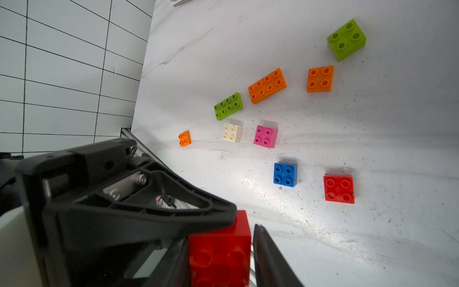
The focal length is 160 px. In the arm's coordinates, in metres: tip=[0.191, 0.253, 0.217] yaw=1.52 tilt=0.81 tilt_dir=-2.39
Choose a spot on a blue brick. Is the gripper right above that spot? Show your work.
Blue brick: at (284, 170)
Spot straight below the gripper: (302, 185)
Gap right in the picture ~ -0.021 m
Gap up in the picture ~ 0.022 m
Picture right, in the arm's axes = (cos(yaw), sin(yaw)) = (cos(1.52), sin(1.52)) = (0.051, 0.999)
Picture up, in the arm's axes = (-sin(yaw), cos(yaw)) = (-0.999, 0.051)
Move = gap right * picture right + gap up * picture up = -0.021 * (0.051, 0.999) + 0.022 * (-0.999, 0.051) = (-0.023, -0.020) m
New position = tip + move = (0.191, 0.253) + (-0.023, -0.020) = (0.168, 0.233) m
Distance to move = sqrt((-0.023)**2 + (-0.020)**2) = 0.030 m
Lined up (within 0.02 m)? 0.030 >= 0.02, so no
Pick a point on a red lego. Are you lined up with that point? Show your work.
Red lego: at (219, 248)
Spot straight below the gripper: (302, 185)
Gap right in the picture ~ 0.009 m, ignoring height (the point only appears left of the landing spot because of the viewpoint)
Gap up in the picture ~ 0.002 m
Picture right, in the arm's axes = (cos(yaw), sin(yaw)) = (cos(1.52), sin(1.52)) = (0.051, 0.999)
Picture up, in the arm's axes = (-sin(yaw), cos(yaw)) = (-0.999, 0.051)
Move = gap right * picture right + gap up * picture up = 0.009 * (0.051, 0.999) + 0.002 * (-0.999, 0.051) = (-0.002, 0.009) m
New position = tip + move = (0.191, 0.253) + (-0.002, 0.009) = (0.189, 0.262) m
Distance to move = sqrt((-0.002)**2 + 0.009**2) = 0.009 m
Lined up (within 0.02 m)? 0.009 < 0.02, so yes
